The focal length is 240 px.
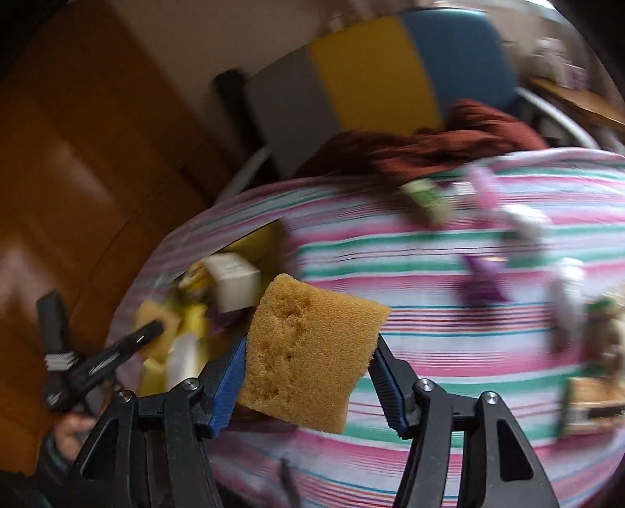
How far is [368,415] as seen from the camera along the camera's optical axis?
18.3 cm

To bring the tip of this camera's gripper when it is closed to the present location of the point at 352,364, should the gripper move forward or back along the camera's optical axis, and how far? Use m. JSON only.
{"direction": "back", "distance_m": 0.033}

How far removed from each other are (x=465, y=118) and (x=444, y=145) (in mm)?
271

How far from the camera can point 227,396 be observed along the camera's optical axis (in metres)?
0.078

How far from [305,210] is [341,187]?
0.081 metres

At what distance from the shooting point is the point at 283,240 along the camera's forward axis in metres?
0.317

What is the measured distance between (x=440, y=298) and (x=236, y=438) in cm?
27.4

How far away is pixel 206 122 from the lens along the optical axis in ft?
4.015

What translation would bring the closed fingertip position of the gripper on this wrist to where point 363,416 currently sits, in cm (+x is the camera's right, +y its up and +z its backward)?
(5.0, -9.2, -5.5)

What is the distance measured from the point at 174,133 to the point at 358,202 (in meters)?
1.280

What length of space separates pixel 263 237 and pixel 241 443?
29.6cm

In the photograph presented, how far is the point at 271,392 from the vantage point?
4.01 inches

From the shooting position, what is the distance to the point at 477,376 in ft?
0.516

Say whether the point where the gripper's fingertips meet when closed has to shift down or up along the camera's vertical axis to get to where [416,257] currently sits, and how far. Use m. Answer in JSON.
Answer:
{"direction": "up", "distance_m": 0.055}

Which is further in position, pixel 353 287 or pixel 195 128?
pixel 195 128

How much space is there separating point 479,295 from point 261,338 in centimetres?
20.0

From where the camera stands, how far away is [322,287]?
0.306 m

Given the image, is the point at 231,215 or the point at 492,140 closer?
the point at 492,140

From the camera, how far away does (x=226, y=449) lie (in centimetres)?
21.5

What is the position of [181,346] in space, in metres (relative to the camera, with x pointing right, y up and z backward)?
(-0.205, -0.119, -0.342)

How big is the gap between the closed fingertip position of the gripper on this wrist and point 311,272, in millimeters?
207

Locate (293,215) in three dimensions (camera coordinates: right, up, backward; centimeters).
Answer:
(-2.5, 10.9, -44.9)

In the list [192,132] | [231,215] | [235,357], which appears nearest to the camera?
[235,357]

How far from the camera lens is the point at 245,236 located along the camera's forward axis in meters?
0.378

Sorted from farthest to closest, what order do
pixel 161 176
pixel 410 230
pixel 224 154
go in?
1. pixel 224 154
2. pixel 161 176
3. pixel 410 230

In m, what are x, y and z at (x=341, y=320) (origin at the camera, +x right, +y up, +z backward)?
(0.015, -0.021, -0.104)

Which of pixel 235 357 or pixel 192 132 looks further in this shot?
pixel 192 132
